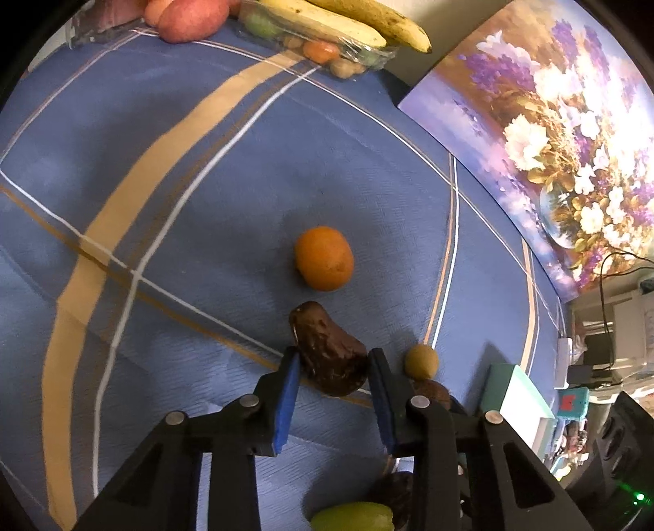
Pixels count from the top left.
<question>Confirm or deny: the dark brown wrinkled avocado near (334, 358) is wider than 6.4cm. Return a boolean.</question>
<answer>false</answer>
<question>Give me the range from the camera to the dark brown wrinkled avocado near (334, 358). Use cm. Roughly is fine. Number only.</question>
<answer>11</answer>
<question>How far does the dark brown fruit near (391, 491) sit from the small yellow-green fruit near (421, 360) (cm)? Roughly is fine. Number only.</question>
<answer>9</answer>
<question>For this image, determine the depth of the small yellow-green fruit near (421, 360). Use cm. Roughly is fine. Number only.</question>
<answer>15</answer>
